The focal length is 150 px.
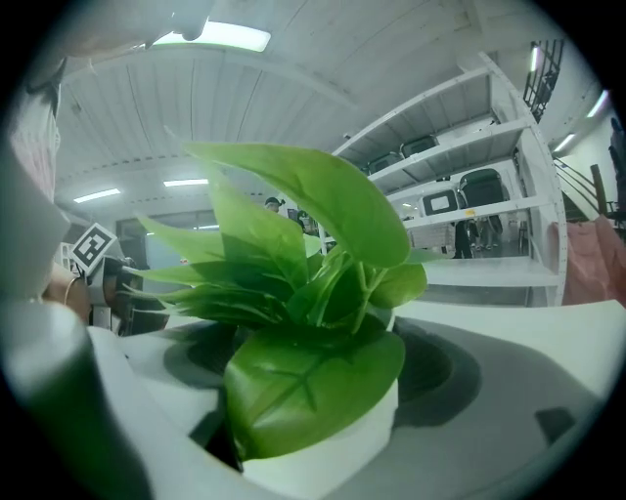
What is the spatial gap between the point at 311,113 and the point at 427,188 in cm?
195.7

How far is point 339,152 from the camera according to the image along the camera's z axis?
131.0 centimetres

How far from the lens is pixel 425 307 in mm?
274

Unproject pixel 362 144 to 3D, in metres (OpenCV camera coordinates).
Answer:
(0.505, -0.951, 1.182)

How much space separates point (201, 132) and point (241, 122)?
63.7 centimetres

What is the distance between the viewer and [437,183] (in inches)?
31.85

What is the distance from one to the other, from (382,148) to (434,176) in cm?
58.2

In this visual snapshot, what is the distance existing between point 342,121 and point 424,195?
1.948m

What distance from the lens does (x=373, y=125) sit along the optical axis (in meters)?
0.954

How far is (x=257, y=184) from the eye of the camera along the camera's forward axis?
3.819m

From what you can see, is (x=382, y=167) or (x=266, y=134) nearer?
(x=382, y=167)

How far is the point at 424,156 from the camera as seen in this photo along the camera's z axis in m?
0.712

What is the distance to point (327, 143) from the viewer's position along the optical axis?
241.5cm

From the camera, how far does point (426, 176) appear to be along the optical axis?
105.2 cm

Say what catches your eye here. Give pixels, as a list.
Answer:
- smooth matt round white pot (328, 450)

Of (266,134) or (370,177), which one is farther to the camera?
(266,134)

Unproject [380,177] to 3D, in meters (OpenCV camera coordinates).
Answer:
(0.562, -0.528, 1.021)

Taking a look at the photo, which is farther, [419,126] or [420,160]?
[419,126]
